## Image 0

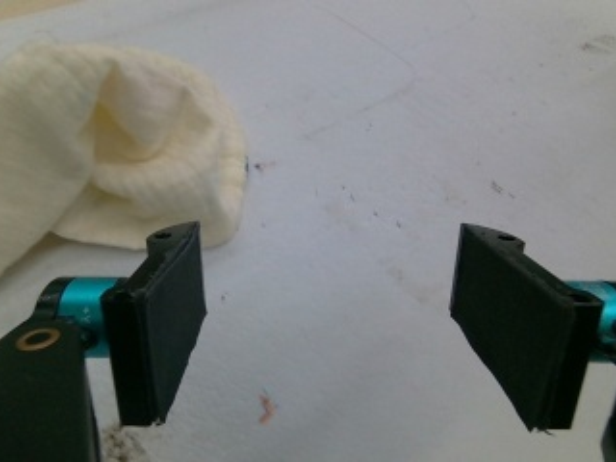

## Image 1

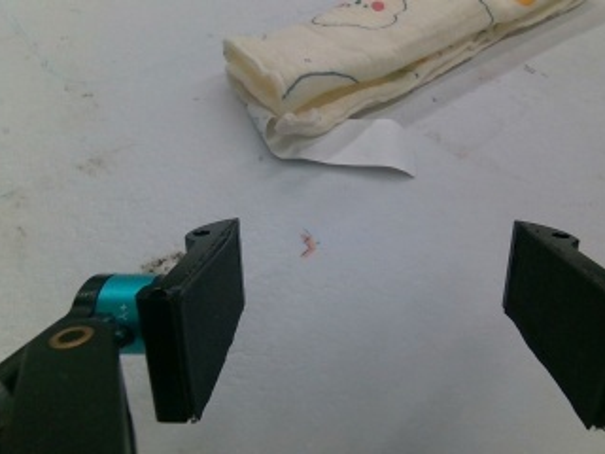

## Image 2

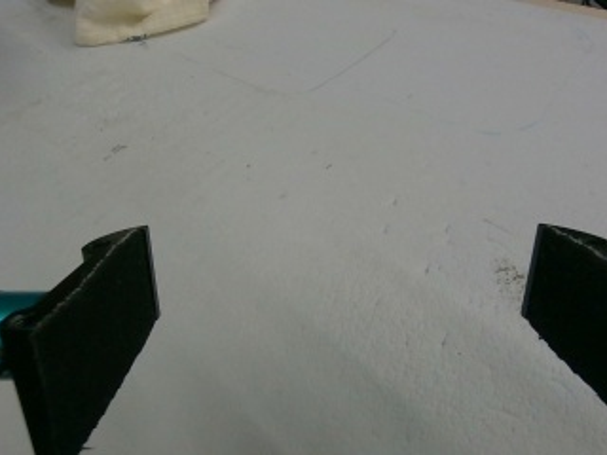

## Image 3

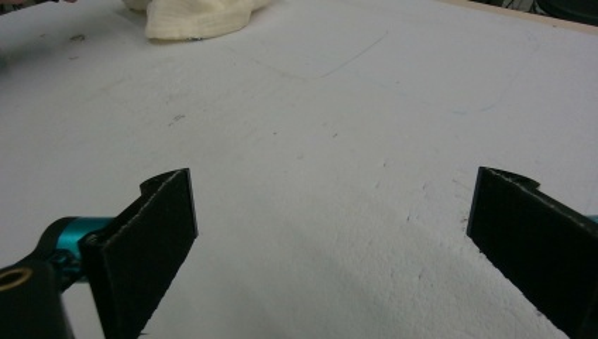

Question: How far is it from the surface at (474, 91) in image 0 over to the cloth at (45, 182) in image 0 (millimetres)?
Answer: 309

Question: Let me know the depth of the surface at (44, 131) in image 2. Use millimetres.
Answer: 258

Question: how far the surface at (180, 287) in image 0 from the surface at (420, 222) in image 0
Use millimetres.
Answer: 179

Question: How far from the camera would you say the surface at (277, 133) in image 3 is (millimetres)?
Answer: 228

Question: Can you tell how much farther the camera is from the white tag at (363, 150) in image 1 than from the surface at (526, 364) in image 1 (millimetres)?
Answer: 64

